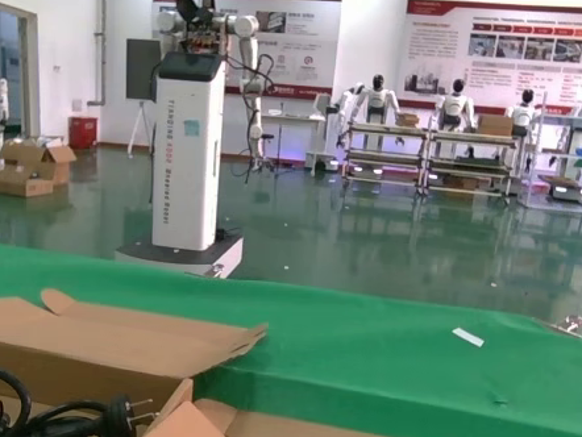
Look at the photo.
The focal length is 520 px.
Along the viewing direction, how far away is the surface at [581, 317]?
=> 9.5 feet or so.
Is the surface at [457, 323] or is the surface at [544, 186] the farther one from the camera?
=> I think the surface at [544, 186].
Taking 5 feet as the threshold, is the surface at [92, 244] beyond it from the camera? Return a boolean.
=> True
